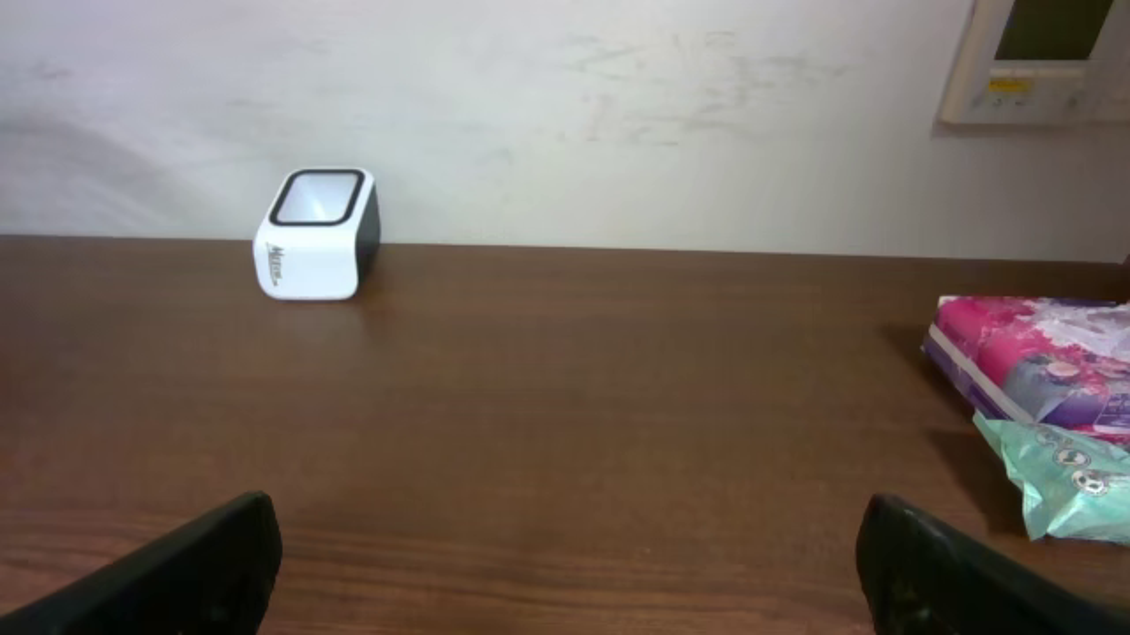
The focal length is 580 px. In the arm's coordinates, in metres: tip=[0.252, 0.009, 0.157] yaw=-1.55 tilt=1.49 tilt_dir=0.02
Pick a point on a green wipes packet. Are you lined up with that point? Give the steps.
Green wipes packet: pixel (1069, 470)
Going straight down, the gripper lands: below the image
Gap right in the image ≈ 0.253 m
Gap up in the image ≈ 0.146 m
Image right, in the arm's axes = (cos(yaw), sin(yaw)) = (cos(-1.55), sin(-1.55)) = (0.021, -1.000)
Image up, in the arm's axes = (-sin(yaw), cos(yaw)) = (1.000, 0.021)
Move = gap right × image right + gap up × image up = 0.253 × (0.021, -1.000) + 0.146 × (1.000, 0.021) = (0.151, -0.250) m
Goal = tip + move = (0.252, 0.009) + (0.151, -0.250) = (0.403, -0.241) m
Length of the move = √(0.151² + (-0.250)²) = 0.292 m
Lined up (within 0.02 m)? 0.292 ≥ 0.02, so no
